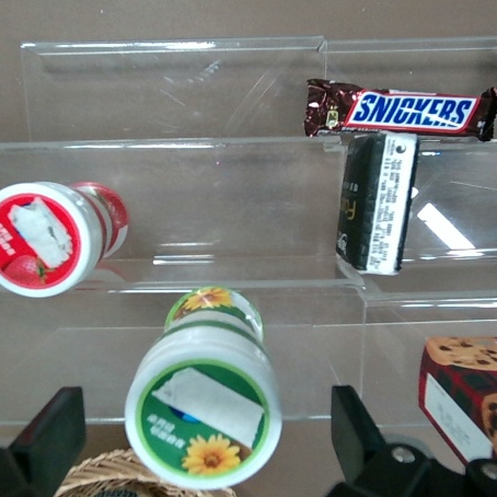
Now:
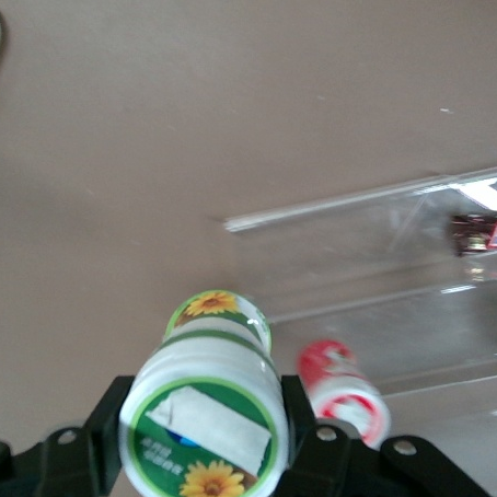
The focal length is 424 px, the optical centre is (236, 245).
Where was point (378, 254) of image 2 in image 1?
[219, 128]
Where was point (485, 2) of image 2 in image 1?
out of view
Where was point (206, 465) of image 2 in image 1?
moved
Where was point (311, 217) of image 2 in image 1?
[141, 61]
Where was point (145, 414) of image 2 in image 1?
moved
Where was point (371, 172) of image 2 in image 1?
[225, 18]
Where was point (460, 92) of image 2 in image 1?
out of view
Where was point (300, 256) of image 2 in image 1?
[121, 111]
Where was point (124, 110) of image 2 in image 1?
out of view
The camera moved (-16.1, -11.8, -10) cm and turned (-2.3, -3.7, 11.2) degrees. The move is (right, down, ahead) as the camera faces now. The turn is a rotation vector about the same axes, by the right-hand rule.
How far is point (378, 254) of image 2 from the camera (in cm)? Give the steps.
Same point in image 1: (219, 128)
Lens distortion: small
Corrected for the turn = (219, 128) rotated by (2.3, 3.7, -11.2) degrees = (222, 113)
Shift in x = 222 − 378 = -156 px
Pixels from centre = 222 − 236 = -14 px
Depth = (focal length × move right − pixels from centre × move ahead) / shift = (424 × (-16.1) − (-14) × (-10)) / (-156) = (-6826.4 − 140) / (-156) = -6966.4 / (-156) = 44.7 cm
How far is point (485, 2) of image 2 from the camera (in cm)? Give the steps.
Same point in image 1: out of view, so can't triangulate
Depth ≈ 39.5 cm
